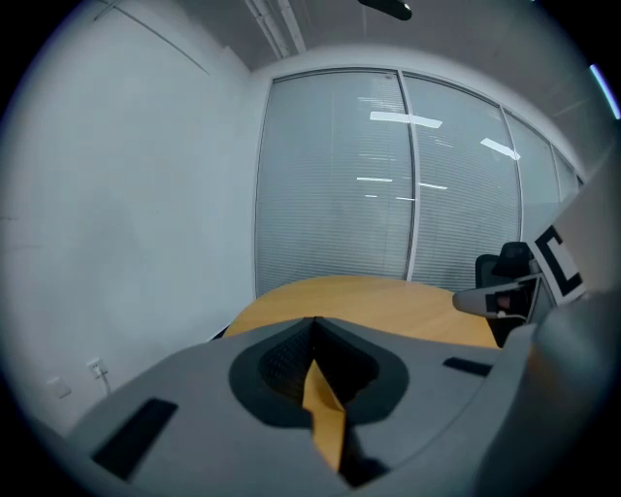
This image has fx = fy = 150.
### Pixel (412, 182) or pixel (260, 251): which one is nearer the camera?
Pixel (412, 182)

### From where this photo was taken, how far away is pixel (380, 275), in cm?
Approx. 80.9 cm

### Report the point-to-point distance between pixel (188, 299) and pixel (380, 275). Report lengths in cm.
Approx. 109.2 cm

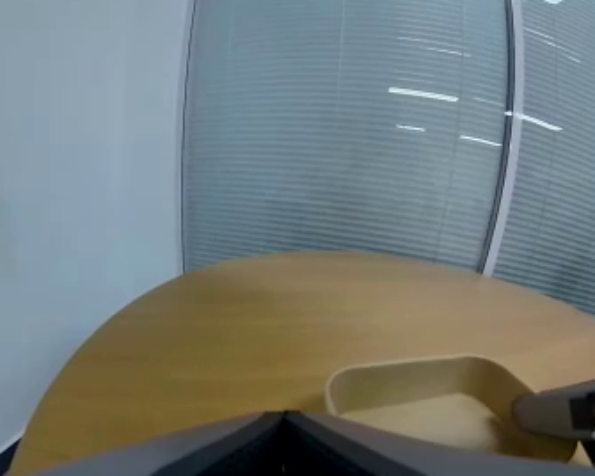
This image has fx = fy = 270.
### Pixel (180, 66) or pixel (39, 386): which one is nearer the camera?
Pixel (39, 386)

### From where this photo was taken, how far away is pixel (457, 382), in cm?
Approx. 17.9 cm

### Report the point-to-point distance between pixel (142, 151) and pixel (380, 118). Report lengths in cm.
Approx. 71.7 cm

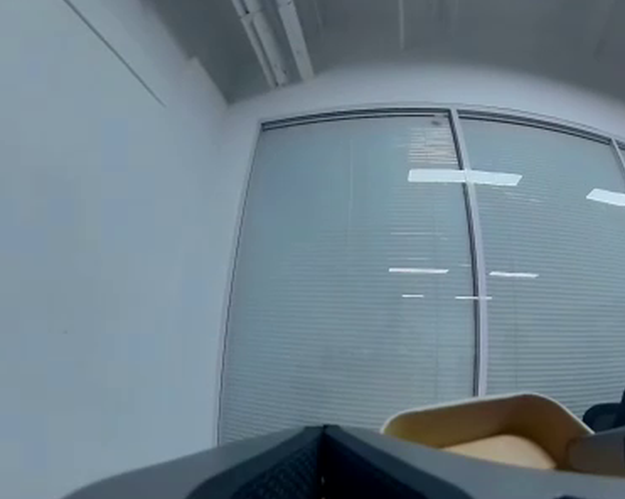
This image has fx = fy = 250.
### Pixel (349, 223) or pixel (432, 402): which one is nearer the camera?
Pixel (432, 402)

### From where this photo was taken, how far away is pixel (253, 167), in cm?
Approx. 125.6 cm

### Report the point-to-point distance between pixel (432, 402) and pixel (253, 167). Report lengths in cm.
Approx. 127.8 cm

